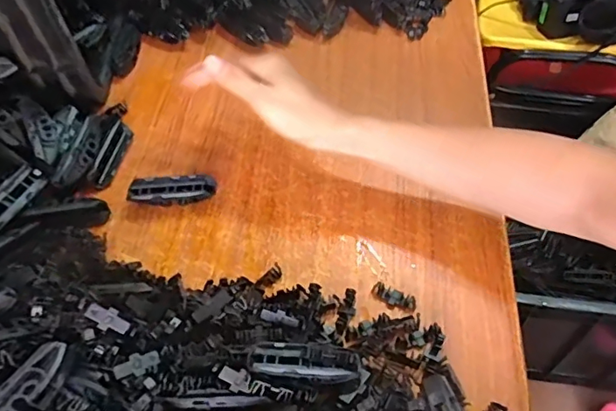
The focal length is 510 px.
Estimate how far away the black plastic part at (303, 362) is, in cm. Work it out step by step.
Edge pixels: (247, 354), (360, 367)
True size ≈ 7.4 cm
Size in the image = √((360 - 247)² + (367 - 354)²) = 114 px
Depth = focal length × true size / size in the image = 510 × 7.4 / 114 = 33.1 cm
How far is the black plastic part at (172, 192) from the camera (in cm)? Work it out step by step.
Edge pixels: (126, 194), (217, 188)
True size ≈ 7.7 cm
Size in the image = √((217 - 126)² + (194 - 188)²) = 91 px
Depth = focal length × true size / size in the image = 510 × 7.7 / 91 = 43.2 cm
